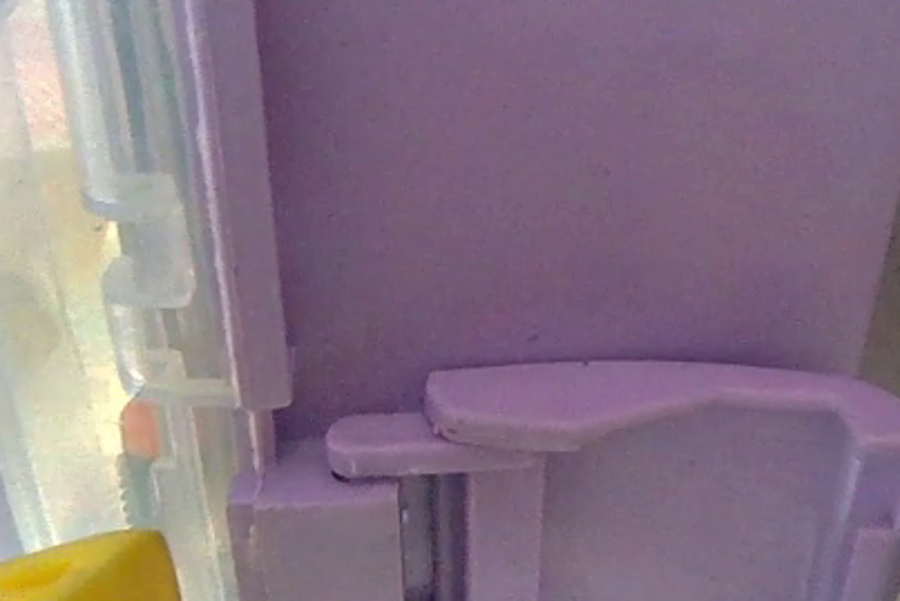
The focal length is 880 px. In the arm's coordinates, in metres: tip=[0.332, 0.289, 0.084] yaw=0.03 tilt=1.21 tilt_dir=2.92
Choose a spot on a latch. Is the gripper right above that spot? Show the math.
Latch: at (570, 550)
Going straight down, the gripper lands at: (537, 570)
Offset right in the image: about 0.006 m
Offset up in the image: about 0.005 m
Image right, in the arm's axes = (cos(yaw), sin(yaw)) = (cos(0.03), sin(0.03)) = (1.000, 0.030)
Image up, in the arm's axes = (-sin(yaw), cos(yaw)) = (-0.030, 1.000)
Move = offset right * image right + offset up * image up = 0.006 * (1.000, 0.030) + 0.005 * (-0.030, 1.000) = (0.006, 0.005) m
Target = tip + move = (0.332, 0.289) + (0.006, 0.005) = (0.338, 0.294) m
Distance to move = sqrt(0.006^2 + 0.005^2) = 0.008 m
Lined up (within 0.02 m)? 0.008 < 0.02, so yes
